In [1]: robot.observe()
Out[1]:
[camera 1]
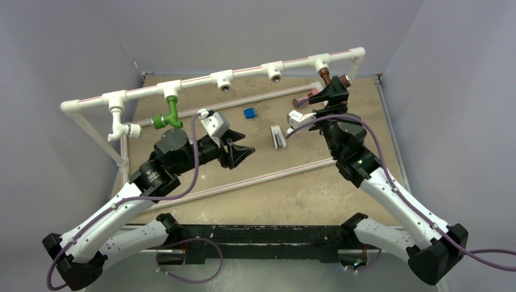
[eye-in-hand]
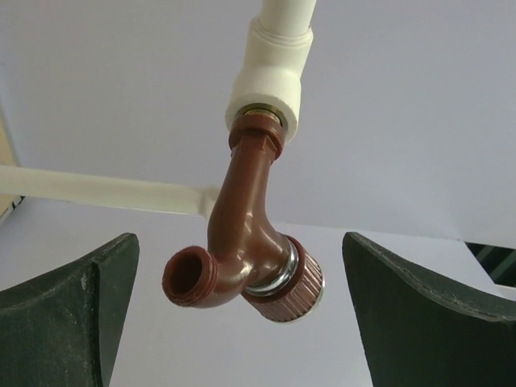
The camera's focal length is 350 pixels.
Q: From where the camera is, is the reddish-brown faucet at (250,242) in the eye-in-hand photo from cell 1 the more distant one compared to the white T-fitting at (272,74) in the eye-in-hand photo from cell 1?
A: no
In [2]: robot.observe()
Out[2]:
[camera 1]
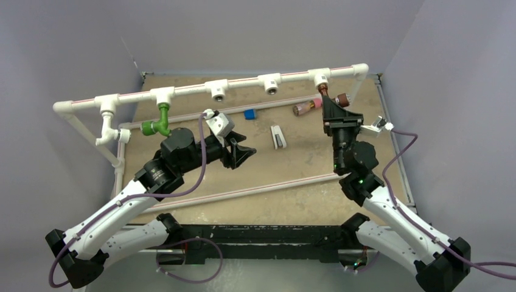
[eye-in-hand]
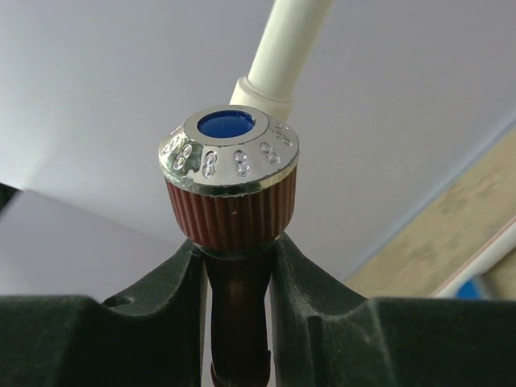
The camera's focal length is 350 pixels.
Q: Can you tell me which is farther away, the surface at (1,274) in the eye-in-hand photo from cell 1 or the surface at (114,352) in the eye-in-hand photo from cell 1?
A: the surface at (1,274) in the eye-in-hand photo from cell 1
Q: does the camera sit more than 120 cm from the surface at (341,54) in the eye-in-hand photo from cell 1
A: no
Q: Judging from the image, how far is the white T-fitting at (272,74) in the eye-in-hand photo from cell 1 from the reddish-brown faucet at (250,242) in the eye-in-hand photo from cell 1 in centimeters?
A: approximately 8.8 cm
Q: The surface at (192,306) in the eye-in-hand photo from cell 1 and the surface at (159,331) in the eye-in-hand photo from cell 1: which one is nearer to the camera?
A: the surface at (192,306) in the eye-in-hand photo from cell 1
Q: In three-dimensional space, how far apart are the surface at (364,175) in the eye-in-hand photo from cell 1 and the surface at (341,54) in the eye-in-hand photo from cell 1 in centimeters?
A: approximately 23.5 cm
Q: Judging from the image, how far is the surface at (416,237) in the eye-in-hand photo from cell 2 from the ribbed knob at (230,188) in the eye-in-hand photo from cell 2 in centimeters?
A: approximately 66.9 cm
